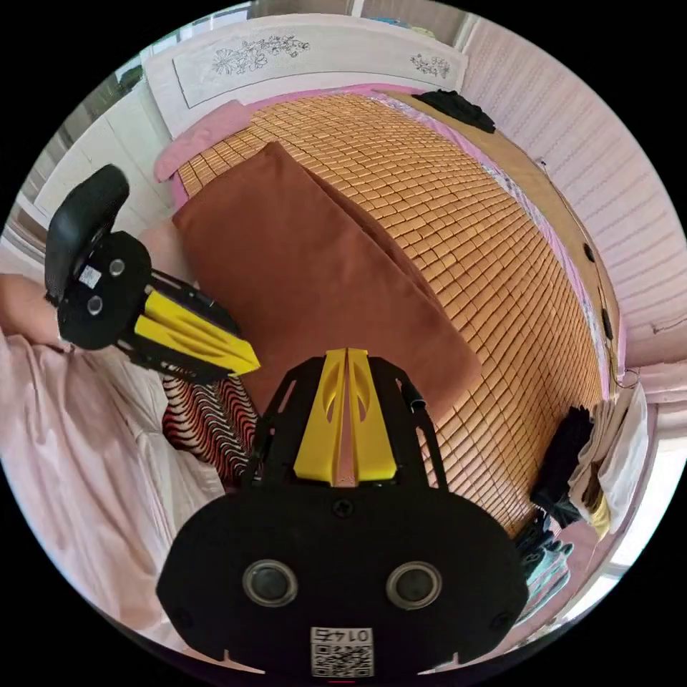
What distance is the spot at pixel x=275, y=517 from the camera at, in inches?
about 1.6 in
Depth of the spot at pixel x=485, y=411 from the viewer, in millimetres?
about 282 mm
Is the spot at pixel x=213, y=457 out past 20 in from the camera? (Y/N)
N
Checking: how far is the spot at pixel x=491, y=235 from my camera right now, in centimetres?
about 34.1 cm
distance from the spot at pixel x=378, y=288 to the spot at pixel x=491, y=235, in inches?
about 14.2 in
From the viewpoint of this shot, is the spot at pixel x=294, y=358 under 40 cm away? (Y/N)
Y
